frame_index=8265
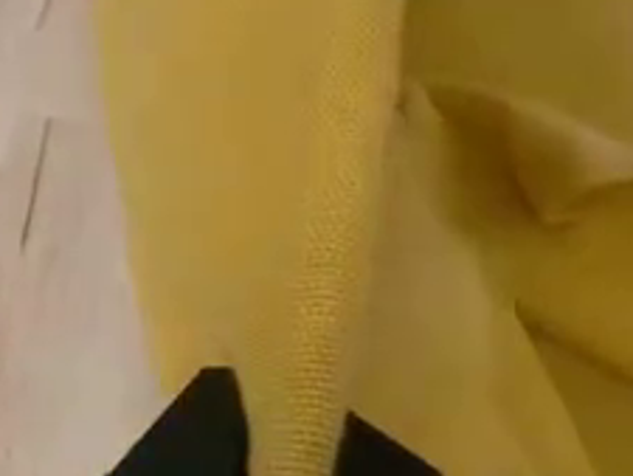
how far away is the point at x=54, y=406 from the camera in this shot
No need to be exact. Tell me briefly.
21 cm.

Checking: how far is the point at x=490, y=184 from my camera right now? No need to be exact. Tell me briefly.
Approximately 20 cm.

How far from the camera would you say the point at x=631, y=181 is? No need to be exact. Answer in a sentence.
It's roughly 19 cm from the lens.

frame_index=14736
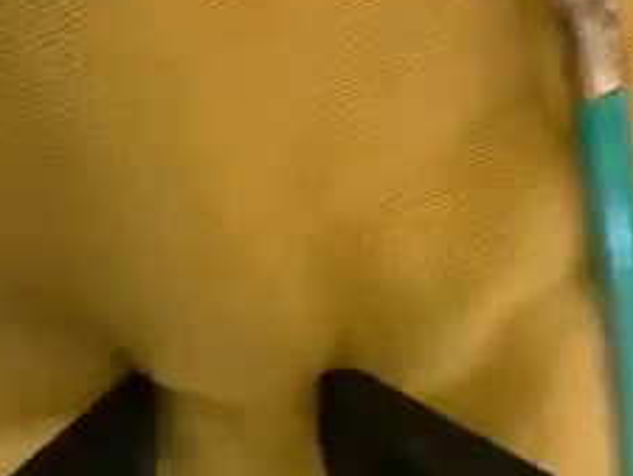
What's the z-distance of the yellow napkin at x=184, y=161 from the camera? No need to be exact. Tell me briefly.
About 9 cm from the camera.

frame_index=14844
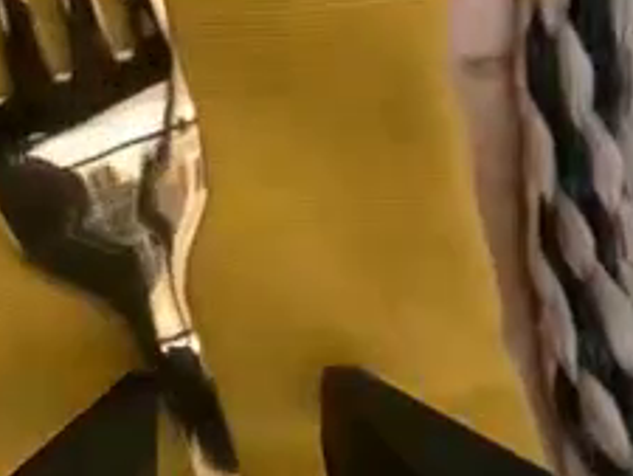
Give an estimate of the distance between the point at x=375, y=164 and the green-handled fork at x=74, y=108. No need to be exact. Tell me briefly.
3 cm

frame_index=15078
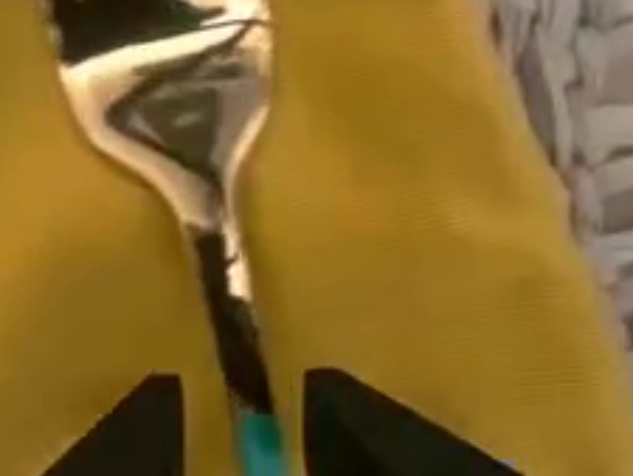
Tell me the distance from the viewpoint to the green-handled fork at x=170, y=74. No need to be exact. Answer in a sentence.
The camera is 11 cm from the green-handled fork at x=170, y=74.

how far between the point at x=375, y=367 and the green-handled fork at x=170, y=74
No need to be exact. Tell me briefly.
Best guess: 4 cm.

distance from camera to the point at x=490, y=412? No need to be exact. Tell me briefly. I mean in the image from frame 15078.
12 cm.

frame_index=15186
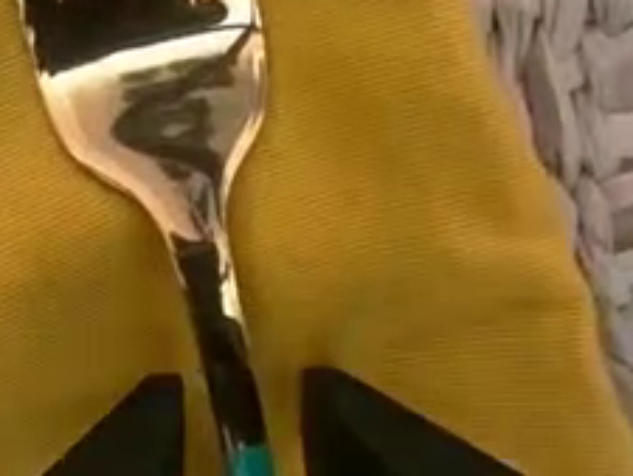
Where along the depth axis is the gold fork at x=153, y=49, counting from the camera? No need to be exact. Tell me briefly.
Estimated at 10 cm.

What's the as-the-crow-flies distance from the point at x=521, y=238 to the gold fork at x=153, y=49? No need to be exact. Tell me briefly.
~5 cm

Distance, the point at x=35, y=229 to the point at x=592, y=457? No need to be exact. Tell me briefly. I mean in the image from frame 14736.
Estimated: 7 cm.

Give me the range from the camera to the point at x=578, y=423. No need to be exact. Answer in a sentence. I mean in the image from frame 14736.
The camera is 12 cm from the point at x=578, y=423.

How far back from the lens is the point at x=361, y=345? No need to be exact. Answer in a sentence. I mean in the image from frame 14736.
I'd estimate 11 cm.

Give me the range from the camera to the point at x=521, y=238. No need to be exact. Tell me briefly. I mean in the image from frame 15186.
Roughly 11 cm.

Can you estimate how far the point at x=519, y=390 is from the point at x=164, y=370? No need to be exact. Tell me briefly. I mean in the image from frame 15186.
~4 cm

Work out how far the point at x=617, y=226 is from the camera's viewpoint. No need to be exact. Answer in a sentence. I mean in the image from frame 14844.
The point at x=617, y=226 sits about 12 cm away.

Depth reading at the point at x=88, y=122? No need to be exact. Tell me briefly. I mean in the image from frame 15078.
Approximately 11 cm.

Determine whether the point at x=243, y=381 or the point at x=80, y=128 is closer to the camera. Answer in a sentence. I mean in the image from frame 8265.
The point at x=243, y=381 is nearer.

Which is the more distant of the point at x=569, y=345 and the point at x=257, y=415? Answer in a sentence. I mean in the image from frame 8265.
My answer is the point at x=569, y=345.

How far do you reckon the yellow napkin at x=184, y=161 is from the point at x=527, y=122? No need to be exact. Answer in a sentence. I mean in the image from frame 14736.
The distance is about 4 cm.

